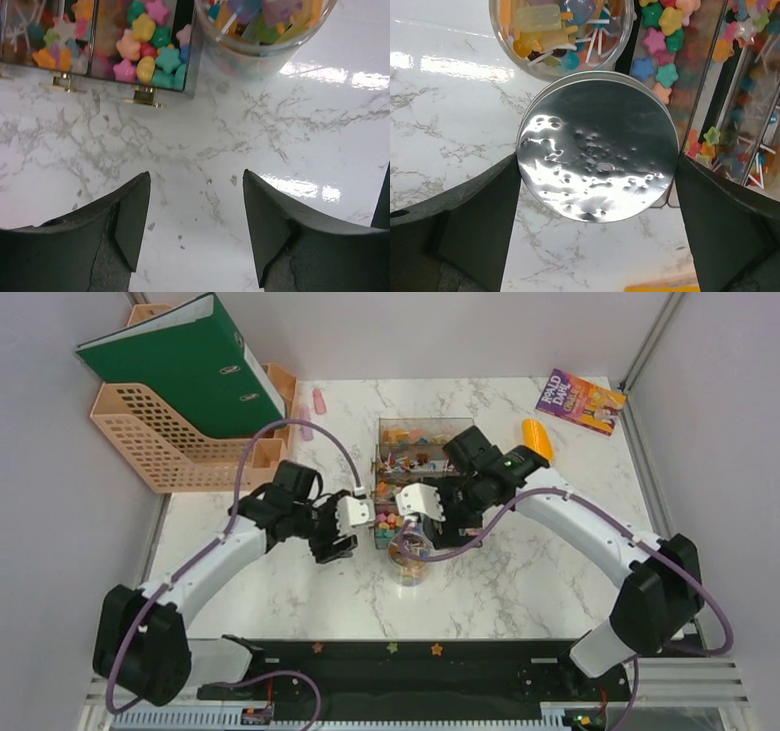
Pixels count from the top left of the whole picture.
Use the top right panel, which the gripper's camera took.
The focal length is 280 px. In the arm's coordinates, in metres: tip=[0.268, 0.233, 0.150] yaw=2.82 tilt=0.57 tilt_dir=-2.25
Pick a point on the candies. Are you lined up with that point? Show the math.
Candies: at (663, 22)
Spot straight below the gripper: (598, 163)
Offset right in the picture: about 0.083 m
Offset up in the picture: about 0.074 m
Picture right, in the arm's axes = (cos(yaw), sin(yaw)) = (cos(2.82), sin(2.82)) = (-0.949, 0.316)
Picture up, in the arm's axes = (-sin(yaw), cos(yaw)) = (-0.316, -0.949)
Move = offset right * picture right + offset up * picture up = 0.083 * (-0.949, 0.316) + 0.074 * (-0.316, -0.949) = (-0.102, -0.044) m
Target = tip + move = (0.268, 0.233) + (-0.102, -0.044) = (0.166, 0.189) m
Length of the move = sqrt((-0.102)^2 + (-0.044)^2) = 0.111 m
Lined up (within 0.02 m)? 0.111 >= 0.02, so no
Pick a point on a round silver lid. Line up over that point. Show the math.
Round silver lid: at (597, 131)
Spot straight below the gripper: (598, 163)
Offset right in the picture: about -0.003 m
Offset up in the picture: about 0.023 m
Picture right, in the arm's axes = (cos(yaw), sin(yaw)) = (cos(2.82), sin(2.82)) = (-0.949, 0.316)
Picture up, in the arm's axes = (-sin(yaw), cos(yaw)) = (-0.316, -0.949)
Move = offset right * picture right + offset up * picture up = -0.003 * (-0.949, 0.316) + 0.023 * (-0.316, -0.949) = (-0.004, -0.023) m
Target = tip + move = (0.268, 0.233) + (-0.004, -0.023) = (0.264, 0.210) m
Length of the move = sqrt((-0.004)^2 + (-0.023)^2) = 0.023 m
Already lined up (within 0.02 m)? 0.023 >= 0.02, so no
